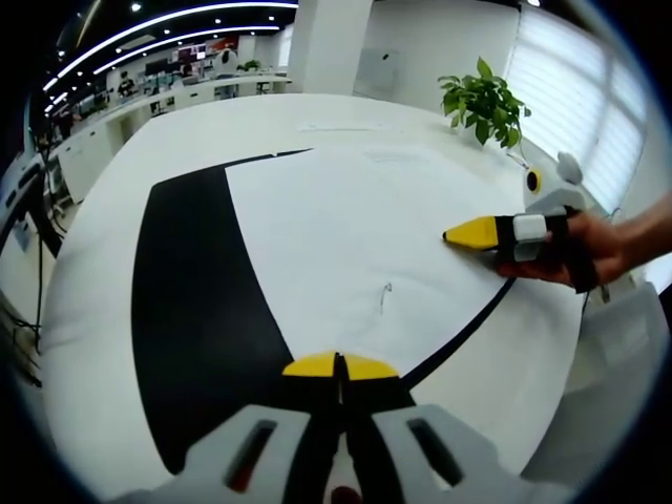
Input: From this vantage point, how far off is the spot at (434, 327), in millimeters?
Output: 139 mm
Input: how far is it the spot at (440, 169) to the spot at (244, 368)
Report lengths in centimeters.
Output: 39.0 cm
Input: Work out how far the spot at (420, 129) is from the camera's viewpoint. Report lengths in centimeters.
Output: 60.7 cm
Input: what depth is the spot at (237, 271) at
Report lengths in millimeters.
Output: 154 mm
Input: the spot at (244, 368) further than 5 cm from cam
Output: yes
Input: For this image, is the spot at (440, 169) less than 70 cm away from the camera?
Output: yes
